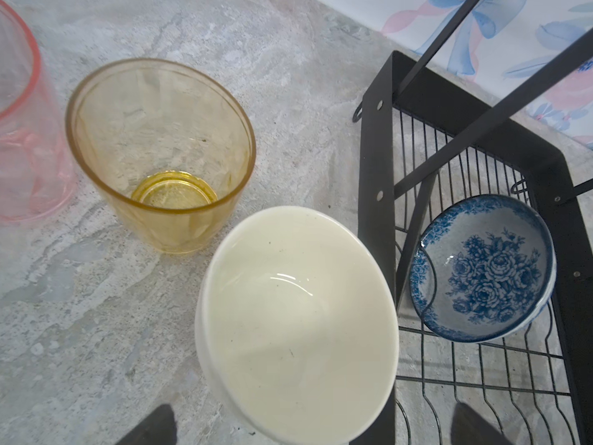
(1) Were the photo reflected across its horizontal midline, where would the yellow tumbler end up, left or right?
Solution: left
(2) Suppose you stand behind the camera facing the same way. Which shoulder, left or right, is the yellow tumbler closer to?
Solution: left
